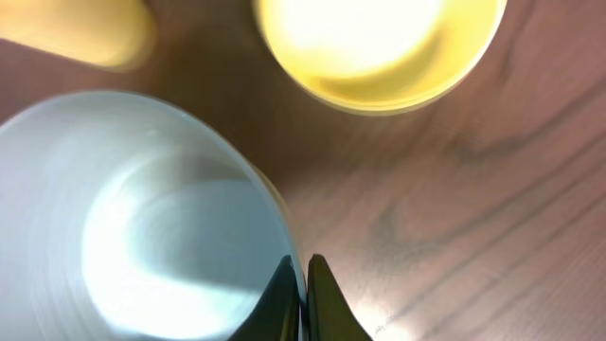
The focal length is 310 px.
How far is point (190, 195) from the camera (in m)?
0.131
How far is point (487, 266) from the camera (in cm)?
18.9
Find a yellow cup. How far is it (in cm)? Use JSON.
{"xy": [428, 46], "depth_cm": 19.5}
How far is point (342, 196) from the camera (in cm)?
20.3
